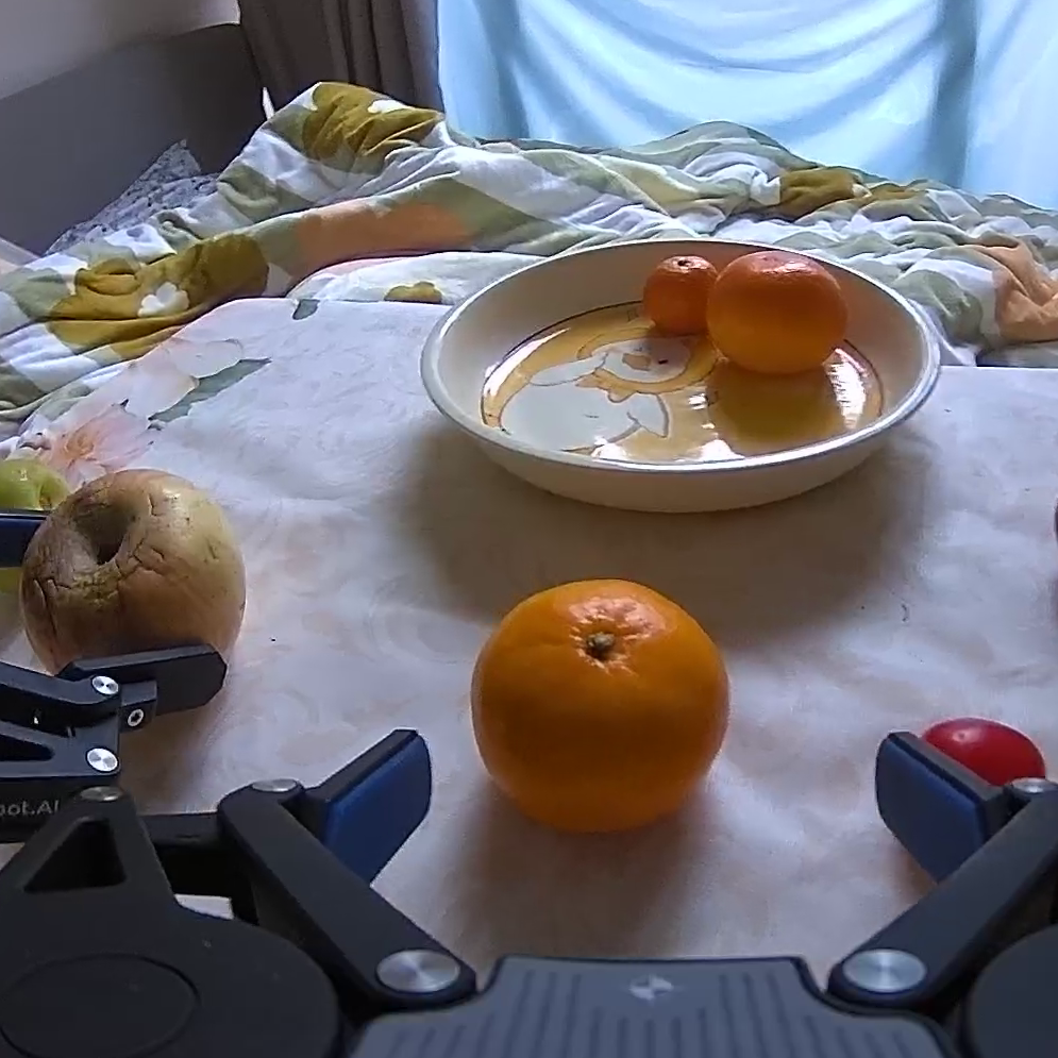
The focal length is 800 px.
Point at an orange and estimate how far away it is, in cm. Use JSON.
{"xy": [598, 689], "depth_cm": 15.4}
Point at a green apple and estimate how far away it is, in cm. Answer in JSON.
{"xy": [19, 483], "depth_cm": 22.7}
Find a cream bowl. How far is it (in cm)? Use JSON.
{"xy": [551, 290], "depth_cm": 35.0}
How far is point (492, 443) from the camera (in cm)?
23.9
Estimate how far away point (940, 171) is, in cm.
130.1
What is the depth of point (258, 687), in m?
0.210
